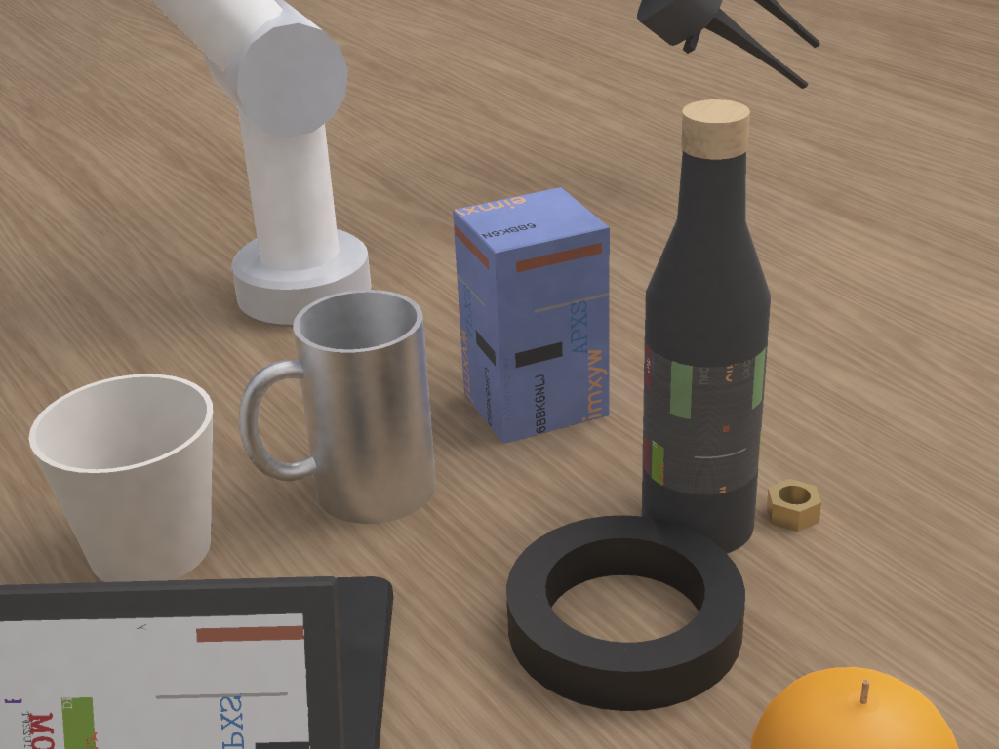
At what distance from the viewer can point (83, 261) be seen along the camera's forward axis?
1.027m

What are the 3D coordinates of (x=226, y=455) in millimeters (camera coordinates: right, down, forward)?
(-161, 48, 793)

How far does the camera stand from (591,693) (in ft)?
1.980

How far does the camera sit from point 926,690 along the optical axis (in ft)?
1.994

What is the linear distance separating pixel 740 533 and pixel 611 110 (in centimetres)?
65.5

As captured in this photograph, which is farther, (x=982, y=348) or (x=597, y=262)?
(x=982, y=348)

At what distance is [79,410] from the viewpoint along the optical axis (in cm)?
70.5

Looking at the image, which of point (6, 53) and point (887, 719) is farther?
point (6, 53)

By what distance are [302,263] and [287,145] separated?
8.6 cm

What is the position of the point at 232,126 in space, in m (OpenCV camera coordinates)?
(-0.252, -0.235, 1.266)

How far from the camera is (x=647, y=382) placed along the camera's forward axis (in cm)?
66.7

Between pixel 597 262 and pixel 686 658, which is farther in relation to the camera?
pixel 597 262

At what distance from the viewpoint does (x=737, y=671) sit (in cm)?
62.3

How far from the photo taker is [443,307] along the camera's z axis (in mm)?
940

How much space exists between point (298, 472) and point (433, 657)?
14.4 cm

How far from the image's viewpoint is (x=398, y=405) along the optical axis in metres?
0.699

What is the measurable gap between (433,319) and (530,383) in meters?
0.167

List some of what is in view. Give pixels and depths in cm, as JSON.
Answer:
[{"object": "box", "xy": [534, 312], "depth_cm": 75.5}, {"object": "nut", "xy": [793, 505], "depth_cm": 70.7}]
